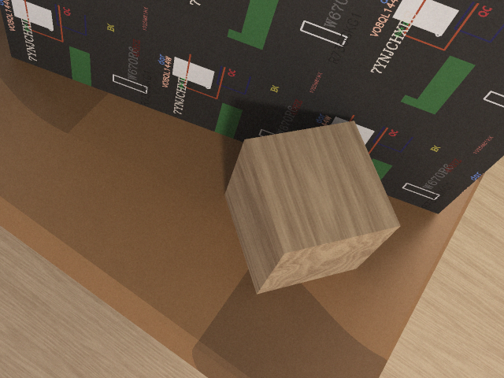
**Which is the more distant of the block near 307,205 and the spot at pixel 66,161?**
The spot at pixel 66,161

**How far into the scene is the spot at pixel 157,253, counting from the camera? (in cm)**
21.5cm

**Please report the distance between the lens and the spot at pixel 10,257. (in cm)**
87.7cm

**Guess how far the spot at pixel 374,129 is from the lens. (in cm)**
21.3cm

**Camera-to-spot at pixel 436,53 range? (in cm)**
17.6cm

**what is distance of the spot at pixel 69,20 to the camera
(in cm)**
21.0cm

**how far the spot at pixel 374,129 from the block near 307,205
(in cm)**
4.3cm

